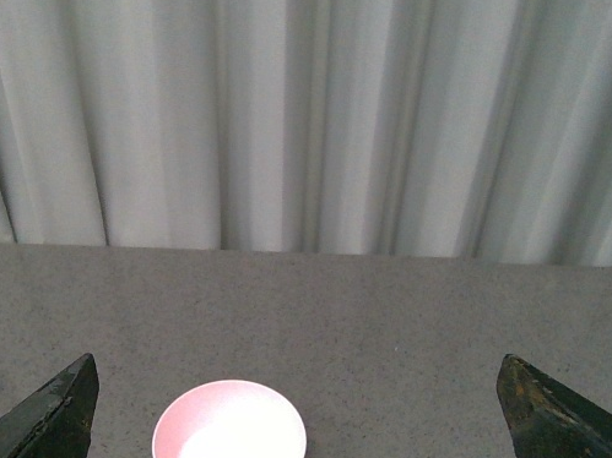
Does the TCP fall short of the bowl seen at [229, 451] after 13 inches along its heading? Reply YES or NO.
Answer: NO
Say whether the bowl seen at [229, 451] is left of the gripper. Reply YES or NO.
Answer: YES
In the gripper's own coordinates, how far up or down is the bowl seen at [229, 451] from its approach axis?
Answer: down 11.4 inches
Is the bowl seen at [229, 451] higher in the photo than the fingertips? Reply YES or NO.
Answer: NO
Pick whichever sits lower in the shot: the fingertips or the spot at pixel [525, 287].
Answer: the fingertips
